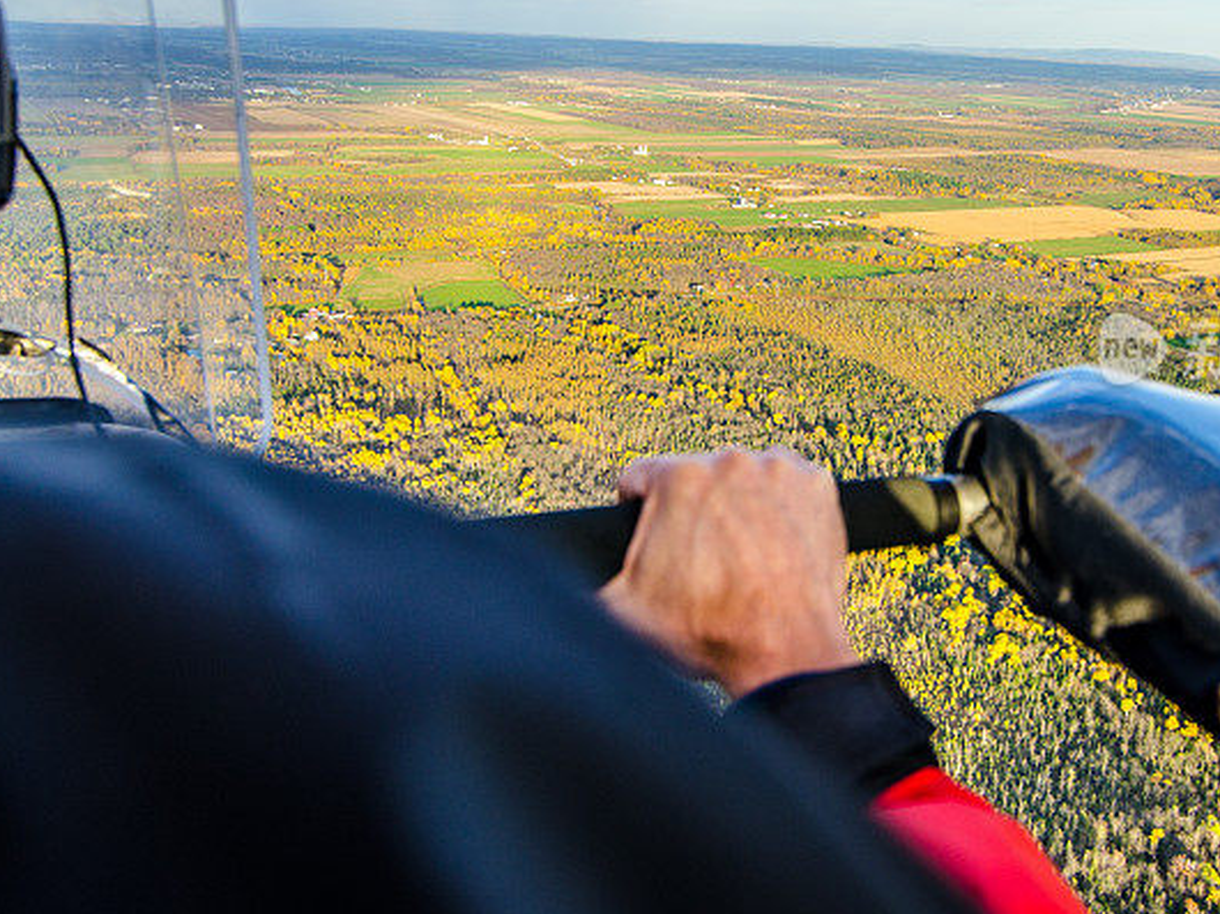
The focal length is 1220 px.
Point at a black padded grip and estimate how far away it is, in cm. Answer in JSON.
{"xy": [862, 521], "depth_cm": 49.9}
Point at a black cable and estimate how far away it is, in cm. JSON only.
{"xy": [65, 270], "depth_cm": 74.7}
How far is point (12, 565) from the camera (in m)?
0.244
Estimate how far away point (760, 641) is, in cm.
42.8
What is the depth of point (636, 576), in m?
0.455
